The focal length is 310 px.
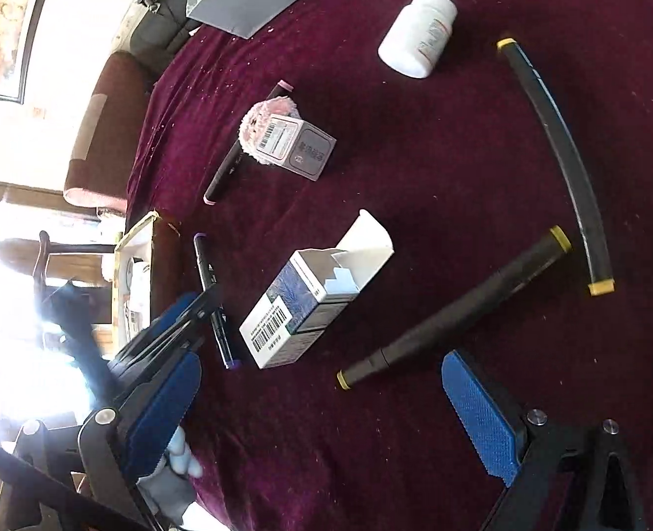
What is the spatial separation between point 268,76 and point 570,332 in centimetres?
33.0

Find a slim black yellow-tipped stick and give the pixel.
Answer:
(562, 161)

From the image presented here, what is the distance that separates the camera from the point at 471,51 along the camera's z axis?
0.14 meters

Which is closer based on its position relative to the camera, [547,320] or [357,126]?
[547,320]

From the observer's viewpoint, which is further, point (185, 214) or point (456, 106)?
point (185, 214)

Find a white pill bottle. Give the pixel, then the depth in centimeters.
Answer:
(419, 35), 13.4 centimeters

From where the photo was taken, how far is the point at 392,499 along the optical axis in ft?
0.49

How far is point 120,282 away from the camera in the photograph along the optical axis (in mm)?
462

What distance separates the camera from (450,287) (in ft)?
0.48

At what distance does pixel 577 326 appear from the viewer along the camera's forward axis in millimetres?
102

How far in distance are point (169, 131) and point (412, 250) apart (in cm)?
47.8

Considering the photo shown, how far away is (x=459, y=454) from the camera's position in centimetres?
12.9

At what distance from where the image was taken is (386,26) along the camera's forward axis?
18.1 centimetres

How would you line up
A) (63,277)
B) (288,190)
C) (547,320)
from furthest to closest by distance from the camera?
(63,277) > (288,190) > (547,320)

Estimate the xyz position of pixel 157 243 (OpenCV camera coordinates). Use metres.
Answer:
(-0.205, -0.027, 0.329)

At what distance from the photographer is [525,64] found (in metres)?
0.11

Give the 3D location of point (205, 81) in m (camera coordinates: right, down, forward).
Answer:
(-0.182, -0.280, 0.374)

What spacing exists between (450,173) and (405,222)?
1.49 inches

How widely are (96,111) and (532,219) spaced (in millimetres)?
1790
